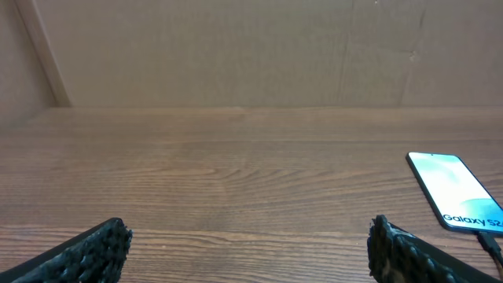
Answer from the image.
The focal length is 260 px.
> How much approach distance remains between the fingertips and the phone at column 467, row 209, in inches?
That'd be 7 in.
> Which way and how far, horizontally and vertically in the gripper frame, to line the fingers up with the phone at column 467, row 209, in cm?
It's 27 cm right and 14 cm down in the gripper's frame.
